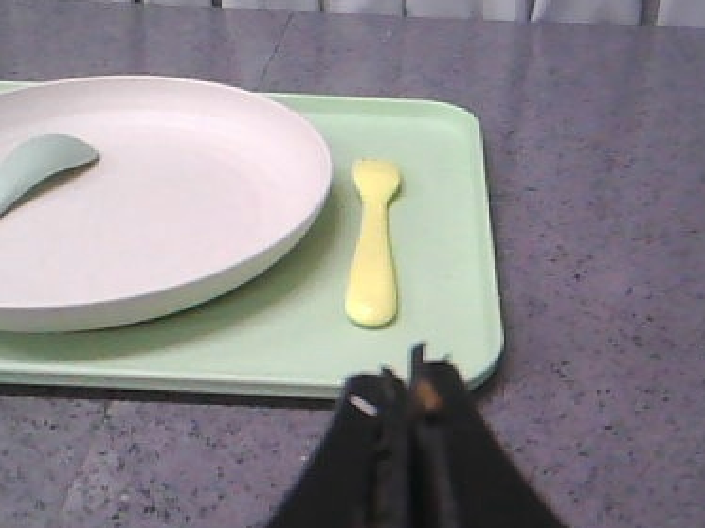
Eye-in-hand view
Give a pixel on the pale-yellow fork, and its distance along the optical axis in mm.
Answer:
(376,243), 440 millimeters
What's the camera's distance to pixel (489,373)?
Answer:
357 millimeters.
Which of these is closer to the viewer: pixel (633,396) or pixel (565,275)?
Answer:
Pixel (633,396).
